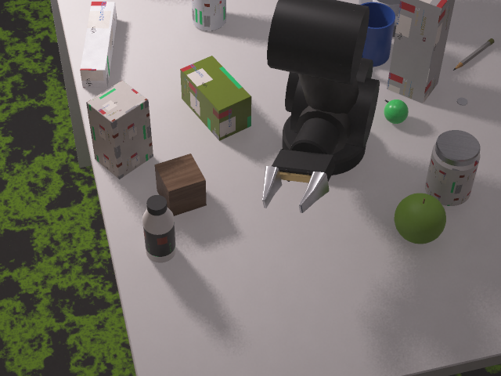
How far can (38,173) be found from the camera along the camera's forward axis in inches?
102.96

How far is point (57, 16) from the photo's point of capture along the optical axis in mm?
2256

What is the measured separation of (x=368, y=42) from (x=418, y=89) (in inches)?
5.10

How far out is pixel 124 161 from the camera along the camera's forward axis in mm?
1655

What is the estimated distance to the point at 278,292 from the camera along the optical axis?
60.03 inches

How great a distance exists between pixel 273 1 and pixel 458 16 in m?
0.366

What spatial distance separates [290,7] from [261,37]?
563 mm

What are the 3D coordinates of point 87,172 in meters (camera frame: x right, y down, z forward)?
(-0.428, -0.040, 2.619)

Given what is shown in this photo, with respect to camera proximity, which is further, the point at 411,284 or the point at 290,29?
the point at 411,284

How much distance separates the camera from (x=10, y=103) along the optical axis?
2.789 m

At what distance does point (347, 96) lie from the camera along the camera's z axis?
1.500 m

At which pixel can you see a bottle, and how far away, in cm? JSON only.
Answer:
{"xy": [159, 229], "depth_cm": 149.9}

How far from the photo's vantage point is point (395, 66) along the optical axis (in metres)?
1.779

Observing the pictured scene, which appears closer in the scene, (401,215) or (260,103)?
(401,215)

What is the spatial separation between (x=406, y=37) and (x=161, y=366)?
710mm

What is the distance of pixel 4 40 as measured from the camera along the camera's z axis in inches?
116.72

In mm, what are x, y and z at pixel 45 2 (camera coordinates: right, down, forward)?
(-631, -571, 3084)
